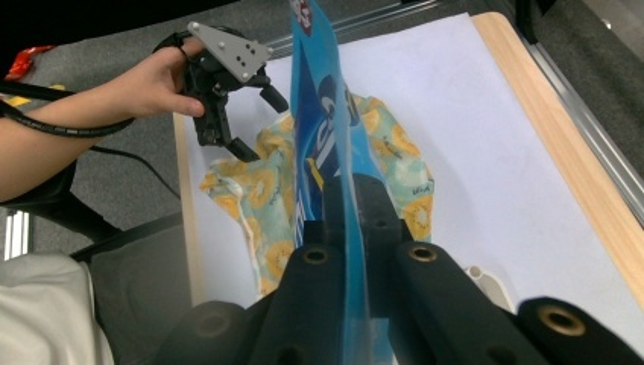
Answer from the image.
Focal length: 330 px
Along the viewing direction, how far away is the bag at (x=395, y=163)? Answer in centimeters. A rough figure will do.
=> Approx. 37 cm
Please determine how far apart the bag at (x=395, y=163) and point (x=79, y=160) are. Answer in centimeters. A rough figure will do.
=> Approx. 142 cm
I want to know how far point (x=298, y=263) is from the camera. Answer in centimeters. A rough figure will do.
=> Approx. 7 cm
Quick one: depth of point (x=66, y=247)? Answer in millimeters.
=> Approx. 1201 mm
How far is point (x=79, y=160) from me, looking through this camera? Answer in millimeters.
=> Approx. 1323 mm
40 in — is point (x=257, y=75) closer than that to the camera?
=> Yep
